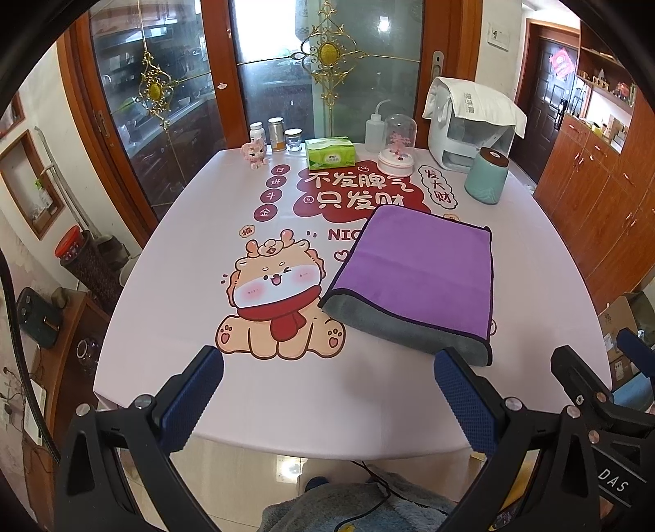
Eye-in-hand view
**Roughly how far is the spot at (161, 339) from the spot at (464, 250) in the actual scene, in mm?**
Approximately 626 millimetres

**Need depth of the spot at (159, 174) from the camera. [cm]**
Approximately 97.4 centimetres

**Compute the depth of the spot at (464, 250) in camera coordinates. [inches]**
Approximately 18.8 inches

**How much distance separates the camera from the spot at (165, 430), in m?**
Approximately 0.058 metres

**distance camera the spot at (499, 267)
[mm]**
Approximately 453 millimetres

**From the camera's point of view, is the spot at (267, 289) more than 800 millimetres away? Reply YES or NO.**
NO

